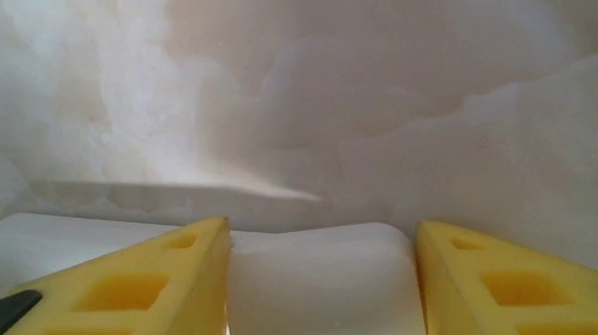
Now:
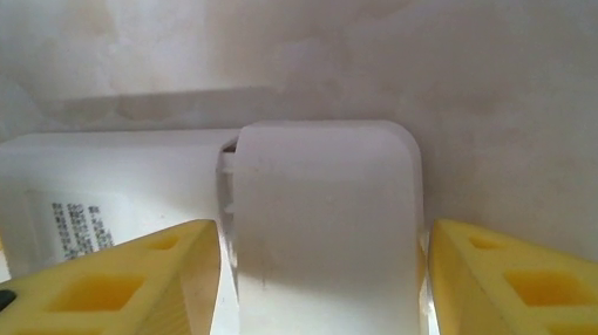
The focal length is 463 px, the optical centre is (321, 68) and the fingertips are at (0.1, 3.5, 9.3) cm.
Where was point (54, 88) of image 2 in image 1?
[46, 168]
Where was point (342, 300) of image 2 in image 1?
out of view
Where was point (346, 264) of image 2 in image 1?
out of view
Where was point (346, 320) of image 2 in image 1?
out of view
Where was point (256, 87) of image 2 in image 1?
[246, 189]
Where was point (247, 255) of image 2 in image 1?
out of view
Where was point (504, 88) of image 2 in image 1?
[494, 215]
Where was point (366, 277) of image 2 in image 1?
out of view
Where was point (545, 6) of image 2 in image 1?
[536, 140]
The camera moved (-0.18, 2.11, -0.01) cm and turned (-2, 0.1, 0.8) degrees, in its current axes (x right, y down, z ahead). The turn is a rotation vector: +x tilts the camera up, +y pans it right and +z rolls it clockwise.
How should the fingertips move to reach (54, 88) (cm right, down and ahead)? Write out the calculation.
Same point in image 1: (46, 168)
Lens distortion: small
Without the rotation = (46, 168) rotated by (2, -0.1, -0.8) degrees = (48, 155)
Shift in y = 155 - 88 = 67 px
Pixels from centre = 155 - 68 = 87 px
Depth = (focal length * move down - pixels from centre * move ahead) / shift = (463 * 2.11 - 87 * (-0.01)) / 67 = (976.93 - (-0.87)) / 67 = 977.8 / 67 = 14.6 cm
Right of the camera = (x - centre x) * depth / focal length = (54 - 321) * 14.6 / 463 = -8.4 cm
Down from the camera = (y - centre y) * depth / focal length = (88 - 68) * 14.6 / 463 = 0.6 cm
From the fingertips = (right, down, depth) - fingertips = (-8.4, 0.6, 14.6) - (0.1, 3.5, 9.3) = (-8.5, -2.9, 5.3) cm
Between the fingers? no
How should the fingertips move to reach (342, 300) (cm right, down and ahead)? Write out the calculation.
Same point in image 1: out of view, so can't triangulate
Estimated depth ~ 9.0 cm
Right of the camera = (x - centre x) * depth / focal length = (342 - 321) * 9.0 / 463 = 0.4 cm
Down from the camera = (y - centre y) * depth / focal length = (300 - 68) * 9.0 / 463 = 4.5 cm
From the fingertips = (right, down, depth) - fingertips = (0.4, 4.5, 9.0) - (0.1, 3.5, 9.3) = (0.3, 1.0, -0.3) cm
Between the fingers? yes
